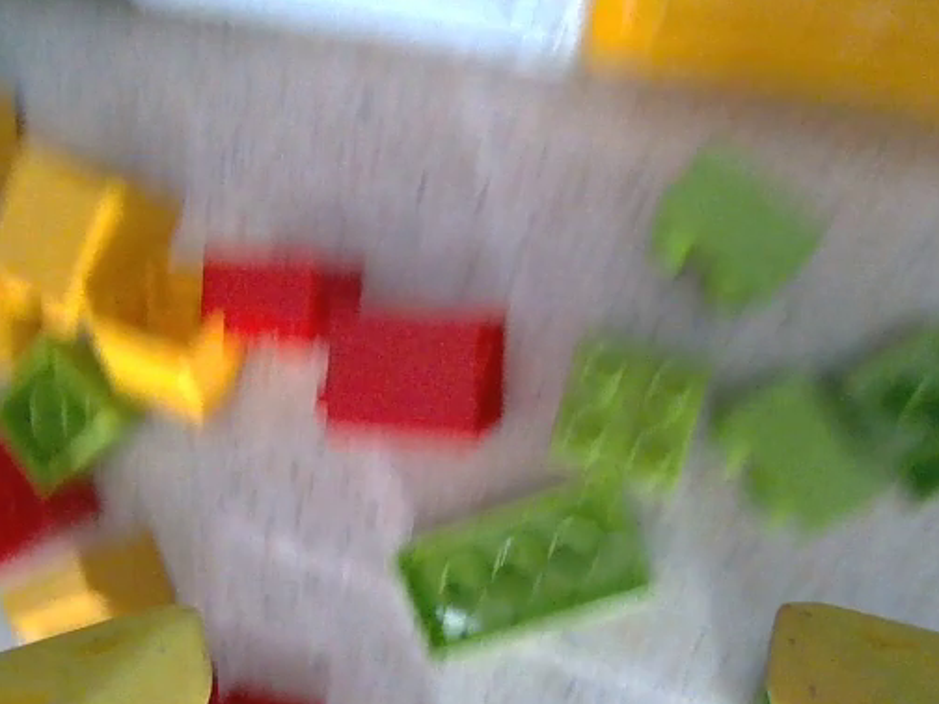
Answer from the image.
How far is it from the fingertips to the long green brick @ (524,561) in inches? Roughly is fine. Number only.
4
